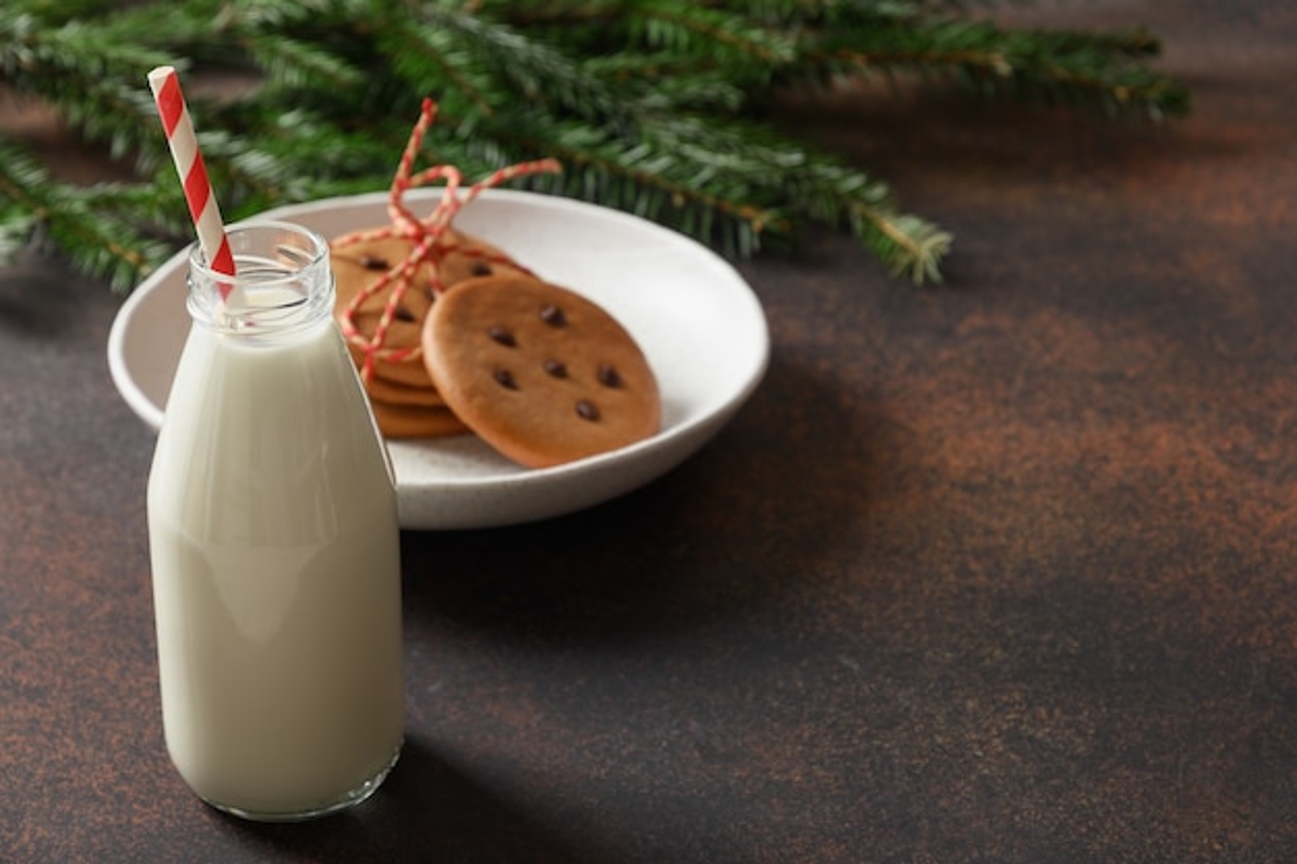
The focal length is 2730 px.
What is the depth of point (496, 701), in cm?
73.6
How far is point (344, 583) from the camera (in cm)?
66.0
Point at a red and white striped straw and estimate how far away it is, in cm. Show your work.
Pixel: (193, 173)
Edge pixels: (158, 67), (226, 297)
Size in pixels = √((226 − 158)² + (297 − 67)²) = 240 px
Real size ≈ 5.5 cm
Depth = focal length × real size / size in pixels = 2730 × 5.5 / 240 = 62.6 cm
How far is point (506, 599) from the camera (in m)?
0.775
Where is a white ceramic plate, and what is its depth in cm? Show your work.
Pixel: (574, 257)
Edge pixels: (108, 351), (767, 344)
Size in pixels = √((767 − 108)² + (351 − 344)²) = 659 px
Real size ≈ 21.1 cm
Depth = focal length × real size / size in pixels = 2730 × 21.1 / 659 = 87.4 cm
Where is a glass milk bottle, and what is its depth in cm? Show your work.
Pixel: (274, 545)
Edge pixels: (262, 222), (286, 819)
Size in pixels = √((286 − 262)² + (819 − 222)²) = 597 px
Real size ≈ 14.3 cm
Depth = focal length × real size / size in pixels = 2730 × 14.3 / 597 = 65.4 cm
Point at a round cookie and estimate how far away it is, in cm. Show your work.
Pixel: (539, 369)
Edge pixels: (429, 318), (657, 427)
Size in pixels = √((657 − 429)² + (427 − 318)²) = 253 px
Real size ≈ 7.6 cm
Depth = focal length × real size / size in pixels = 2730 × 7.6 / 253 = 82.0 cm
